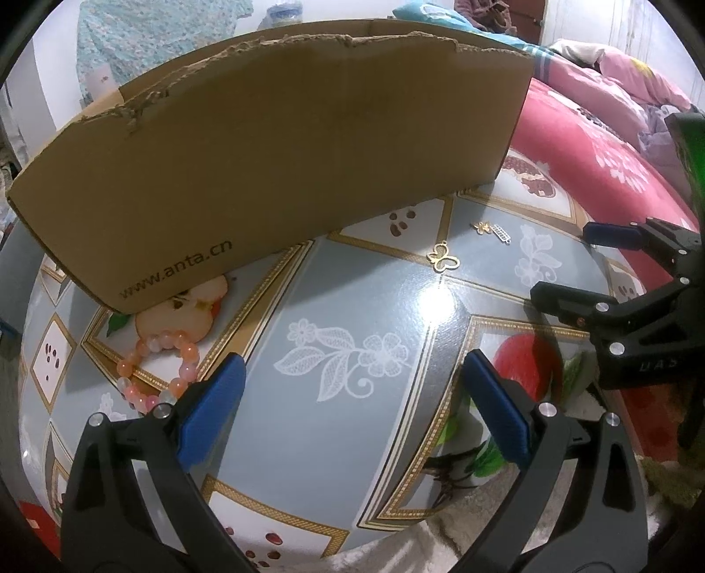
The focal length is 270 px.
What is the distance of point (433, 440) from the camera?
0.317ft

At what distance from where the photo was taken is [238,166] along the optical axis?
0.097 meters

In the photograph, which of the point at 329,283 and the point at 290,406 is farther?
the point at 329,283

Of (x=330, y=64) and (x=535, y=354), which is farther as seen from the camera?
(x=535, y=354)

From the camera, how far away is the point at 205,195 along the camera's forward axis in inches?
3.91

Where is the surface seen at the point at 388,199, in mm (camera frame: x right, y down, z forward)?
(21, -49, 158)

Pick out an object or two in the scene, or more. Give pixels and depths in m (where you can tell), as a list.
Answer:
- ladder-shaped charm (501,232): 0.161 m
- patterned tablecloth (335,397): 0.108 m
- gold butterfly pendant (444,260): 0.148 m
- pink bead bracelet (157,370)
- brown cardboard box (282,163): 0.106 m

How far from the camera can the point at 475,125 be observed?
0.134 meters

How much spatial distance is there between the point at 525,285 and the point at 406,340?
83mm

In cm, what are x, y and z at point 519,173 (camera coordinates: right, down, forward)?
(15.2, -9.9, 20.2)

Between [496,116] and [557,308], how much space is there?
0.122 m

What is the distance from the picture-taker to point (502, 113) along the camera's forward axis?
13.1 centimetres

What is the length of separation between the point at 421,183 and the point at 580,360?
0.148 metres

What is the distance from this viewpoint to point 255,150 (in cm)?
9.5

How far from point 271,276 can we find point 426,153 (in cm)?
11.1

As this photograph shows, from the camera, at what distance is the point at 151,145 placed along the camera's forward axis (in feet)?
0.225

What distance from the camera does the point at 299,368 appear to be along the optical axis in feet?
0.378

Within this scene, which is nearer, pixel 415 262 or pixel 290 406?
pixel 290 406
